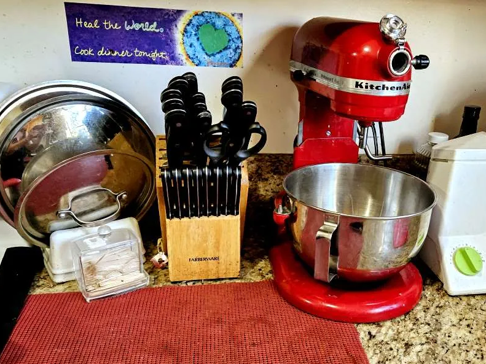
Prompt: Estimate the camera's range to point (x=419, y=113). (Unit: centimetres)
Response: roughly 104.4 cm

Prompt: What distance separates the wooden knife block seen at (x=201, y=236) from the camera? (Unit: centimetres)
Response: roughly 82.0 cm

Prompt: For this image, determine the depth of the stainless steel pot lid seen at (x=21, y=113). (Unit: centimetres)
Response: roughly 80.3 cm

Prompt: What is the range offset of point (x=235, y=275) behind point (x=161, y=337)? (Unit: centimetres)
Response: roughly 12.5 cm

